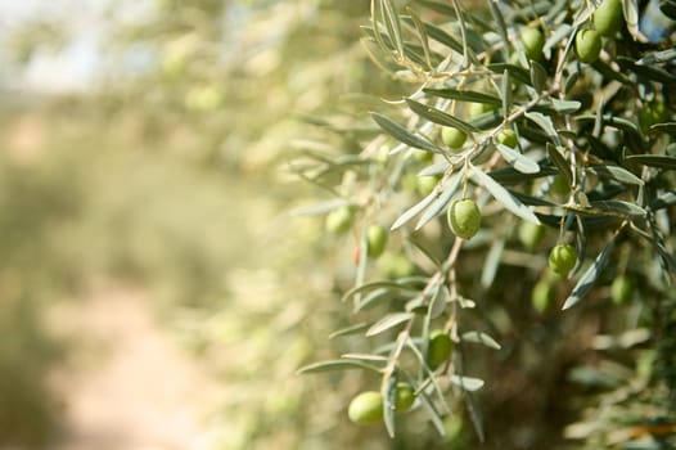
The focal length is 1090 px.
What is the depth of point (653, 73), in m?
0.667
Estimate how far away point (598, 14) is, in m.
0.630
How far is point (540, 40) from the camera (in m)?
0.688
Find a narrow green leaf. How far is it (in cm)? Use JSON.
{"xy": [337, 367], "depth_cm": 67.8}
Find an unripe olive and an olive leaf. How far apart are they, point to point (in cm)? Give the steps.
Unripe olive: pixel (464, 217), depth: about 60.0 cm
Olive leaf: pixel (589, 277), depth: about 64.0 cm
Difference across the image: about 8.5 cm
Depth difference = 64.0 - 60.0 = 4.0 cm
Distance = sqrt(difference across the image^2 + depth difference^2) = sqrt(8.5^2 + 4.0^2) = 9.4 cm
